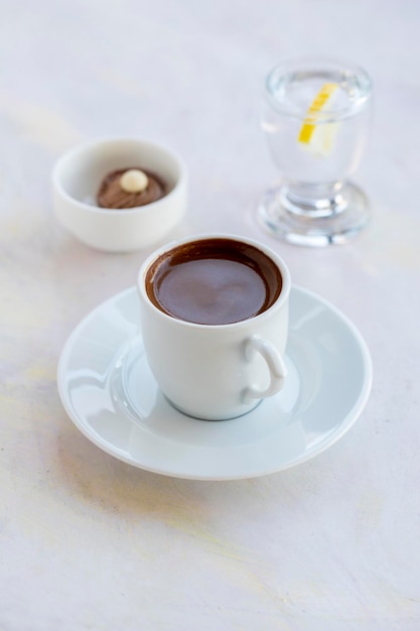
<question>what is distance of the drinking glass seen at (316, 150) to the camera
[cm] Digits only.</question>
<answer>61.4</answer>
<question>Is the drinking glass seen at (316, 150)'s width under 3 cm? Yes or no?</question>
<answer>No</answer>
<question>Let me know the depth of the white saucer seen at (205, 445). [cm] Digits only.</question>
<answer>49.5</answer>
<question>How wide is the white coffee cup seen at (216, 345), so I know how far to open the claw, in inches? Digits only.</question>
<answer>2.2</answer>
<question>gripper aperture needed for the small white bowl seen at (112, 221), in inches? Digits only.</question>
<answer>2.5</answer>
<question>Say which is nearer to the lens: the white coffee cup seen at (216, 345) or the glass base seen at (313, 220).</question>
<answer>white coffee cup</answer>
